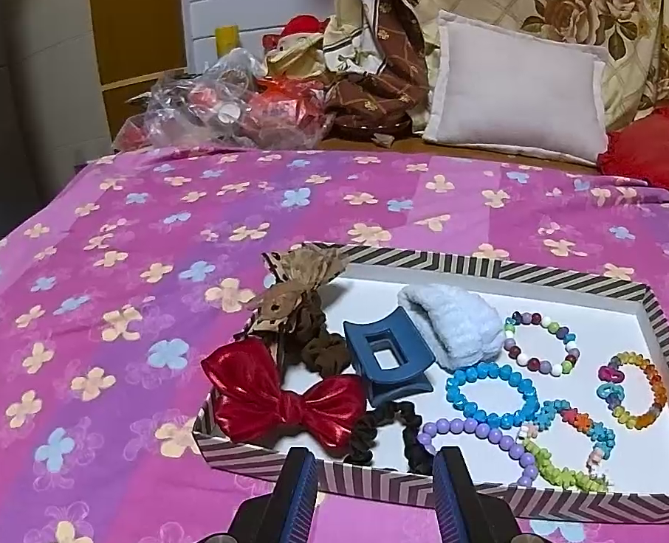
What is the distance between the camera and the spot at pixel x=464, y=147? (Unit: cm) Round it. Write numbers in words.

Ninety-one centimetres

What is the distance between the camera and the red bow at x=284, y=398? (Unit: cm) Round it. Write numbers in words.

Twenty-seven centimetres

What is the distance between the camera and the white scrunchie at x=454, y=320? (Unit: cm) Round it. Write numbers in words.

Thirty-two centimetres

